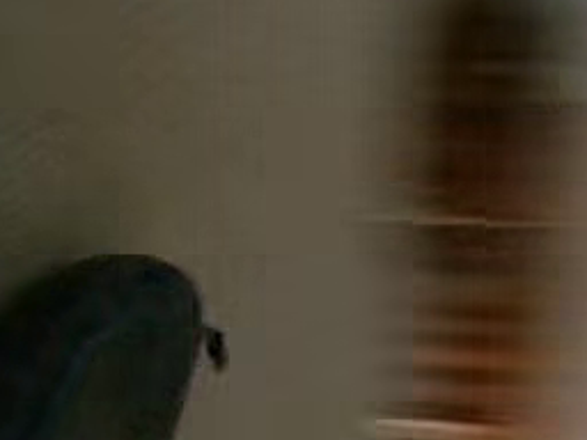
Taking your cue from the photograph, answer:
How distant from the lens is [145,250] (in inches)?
4.38

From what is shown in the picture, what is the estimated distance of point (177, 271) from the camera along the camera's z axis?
0.095 meters

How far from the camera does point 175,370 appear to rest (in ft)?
0.313

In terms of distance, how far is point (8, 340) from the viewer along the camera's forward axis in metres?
0.076

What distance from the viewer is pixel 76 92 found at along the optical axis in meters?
0.096

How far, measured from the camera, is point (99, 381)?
0.077 m

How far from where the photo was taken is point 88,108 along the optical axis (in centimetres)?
9.8
